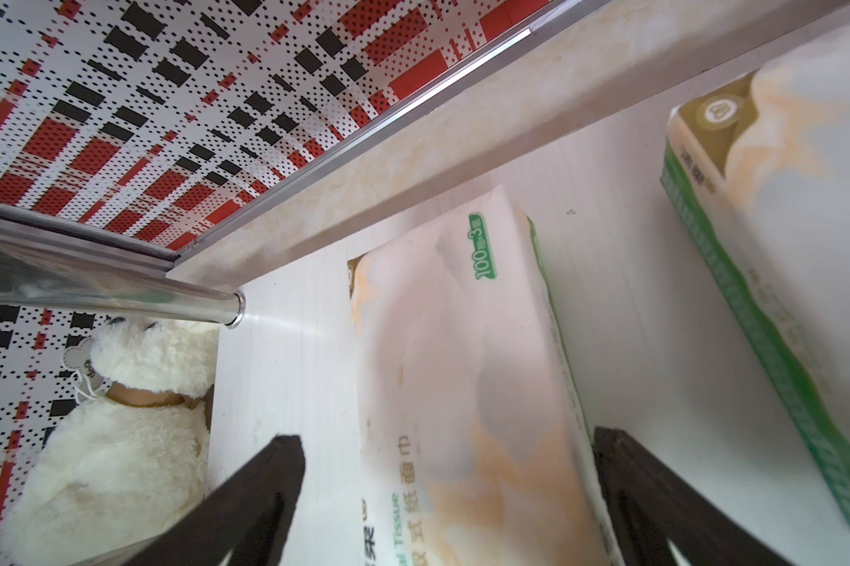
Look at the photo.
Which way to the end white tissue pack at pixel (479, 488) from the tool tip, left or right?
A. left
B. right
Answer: B. right
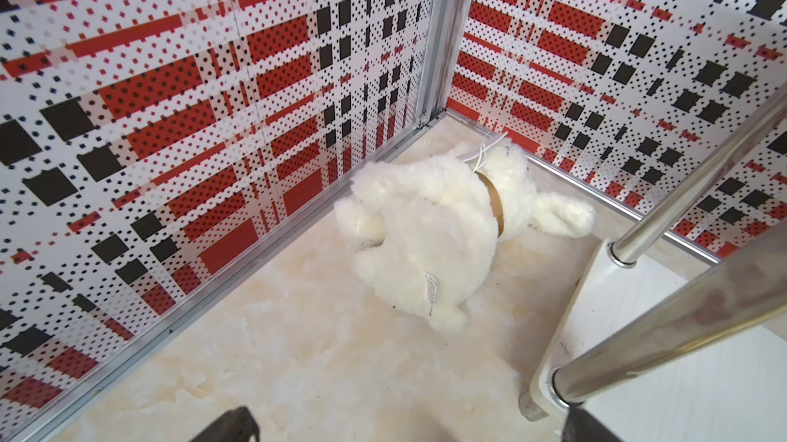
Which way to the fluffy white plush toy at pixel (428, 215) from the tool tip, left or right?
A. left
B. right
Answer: B. right
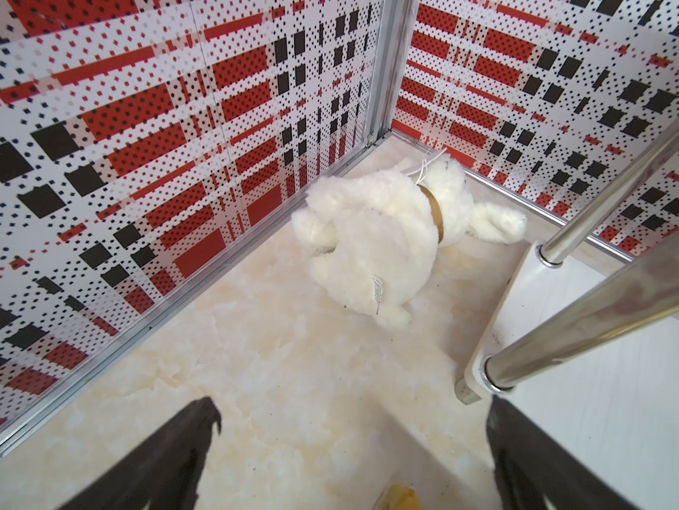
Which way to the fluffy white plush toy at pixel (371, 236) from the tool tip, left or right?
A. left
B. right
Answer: B. right
